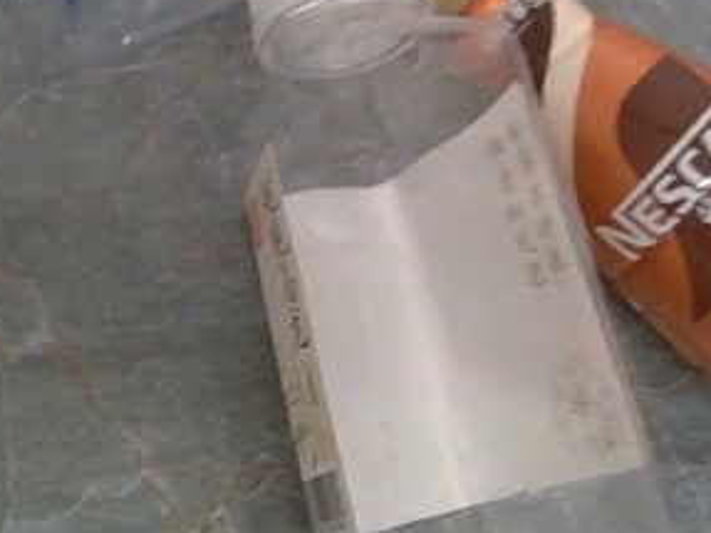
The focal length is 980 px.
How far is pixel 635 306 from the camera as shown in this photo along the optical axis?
0.796 feet

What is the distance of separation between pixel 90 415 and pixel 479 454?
83 millimetres

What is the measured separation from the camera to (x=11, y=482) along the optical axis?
19.7 centimetres

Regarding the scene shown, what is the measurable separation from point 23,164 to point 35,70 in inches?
0.97

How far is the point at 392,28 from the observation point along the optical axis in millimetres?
201

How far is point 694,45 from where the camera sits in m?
0.31

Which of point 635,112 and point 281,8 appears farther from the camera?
point 635,112

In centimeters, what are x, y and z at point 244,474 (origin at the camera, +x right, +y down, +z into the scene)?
(-2.4, 4.5, 21.5)

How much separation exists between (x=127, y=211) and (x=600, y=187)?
111 mm

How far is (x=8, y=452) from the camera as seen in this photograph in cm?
19.9

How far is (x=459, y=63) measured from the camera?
0.20 metres

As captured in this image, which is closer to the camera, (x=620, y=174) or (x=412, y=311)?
(x=412, y=311)

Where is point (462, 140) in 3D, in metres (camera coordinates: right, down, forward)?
(0.021, -0.025, 0.195)

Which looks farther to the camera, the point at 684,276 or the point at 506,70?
the point at 684,276

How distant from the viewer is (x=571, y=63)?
0.23 metres

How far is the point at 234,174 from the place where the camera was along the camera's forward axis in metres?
0.24

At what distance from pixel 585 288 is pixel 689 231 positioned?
4.6 centimetres

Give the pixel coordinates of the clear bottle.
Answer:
[447, 328]
